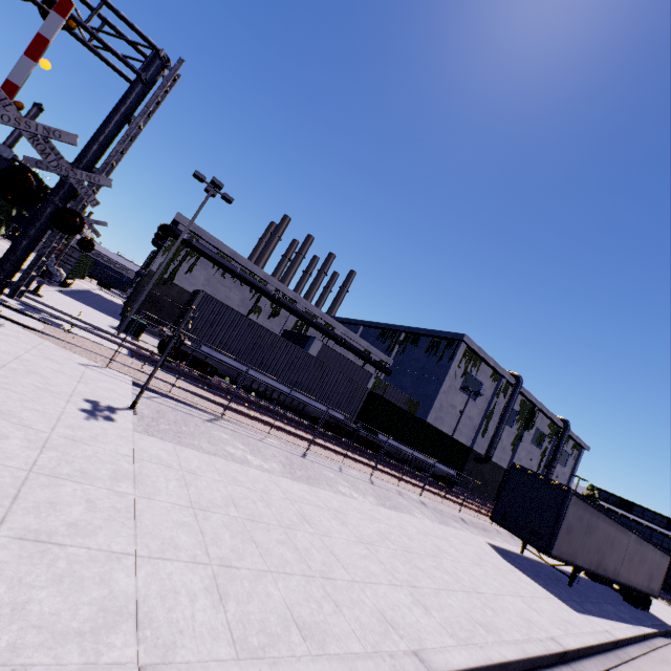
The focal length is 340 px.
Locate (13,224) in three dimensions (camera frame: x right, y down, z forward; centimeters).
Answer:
(-5739, -1969, 5972)

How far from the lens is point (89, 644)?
255 cm

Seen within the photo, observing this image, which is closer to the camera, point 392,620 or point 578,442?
point 392,620

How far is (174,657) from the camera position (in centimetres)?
278

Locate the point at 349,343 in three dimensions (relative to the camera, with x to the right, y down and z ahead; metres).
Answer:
(1.75, 0.97, 41.41)

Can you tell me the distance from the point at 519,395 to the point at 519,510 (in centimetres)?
3706

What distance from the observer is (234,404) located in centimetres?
1583

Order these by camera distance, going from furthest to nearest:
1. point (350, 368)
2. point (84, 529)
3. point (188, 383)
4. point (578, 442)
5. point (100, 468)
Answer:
point (578, 442)
point (350, 368)
point (188, 383)
point (100, 468)
point (84, 529)

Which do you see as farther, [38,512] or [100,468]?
[100,468]

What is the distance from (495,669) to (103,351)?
13.7 m

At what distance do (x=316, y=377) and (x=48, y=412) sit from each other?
15.4 metres

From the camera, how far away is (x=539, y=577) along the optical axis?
13.5 meters

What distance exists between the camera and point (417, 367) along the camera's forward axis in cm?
4250

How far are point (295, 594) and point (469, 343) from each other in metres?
37.8

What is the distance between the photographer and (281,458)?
38.2 feet

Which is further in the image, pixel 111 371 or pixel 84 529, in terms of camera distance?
pixel 111 371

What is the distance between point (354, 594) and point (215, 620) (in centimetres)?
258

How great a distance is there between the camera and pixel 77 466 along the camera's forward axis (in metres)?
4.68

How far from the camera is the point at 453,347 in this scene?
129 feet

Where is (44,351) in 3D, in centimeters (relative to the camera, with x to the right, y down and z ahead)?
(-770, 43, 888)

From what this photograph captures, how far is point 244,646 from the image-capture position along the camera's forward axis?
323cm

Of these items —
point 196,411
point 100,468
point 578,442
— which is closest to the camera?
point 100,468

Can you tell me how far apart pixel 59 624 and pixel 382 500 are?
41.7ft
